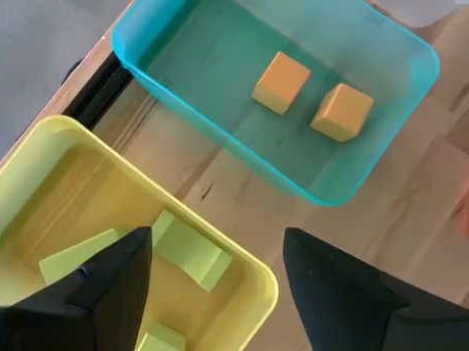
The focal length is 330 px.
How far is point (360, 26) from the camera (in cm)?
23.0
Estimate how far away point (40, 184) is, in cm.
25.4
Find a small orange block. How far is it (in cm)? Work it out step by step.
Position in the image: (280, 83)
Edge pixels: (266, 105), (295, 61)
Apparent span = sqrt((295 - 266)^2 + (105 - 61)^2) = 53 px
Real span ≈ 3.8 cm
Depth = focal length * real span / apparent span = 330 * 3.8 / 53 = 23.7 cm
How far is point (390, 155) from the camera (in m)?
0.268
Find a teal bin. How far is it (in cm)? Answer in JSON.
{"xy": [196, 46], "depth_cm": 27.6}
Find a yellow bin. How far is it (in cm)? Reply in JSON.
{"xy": [66, 192], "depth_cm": 26.6}
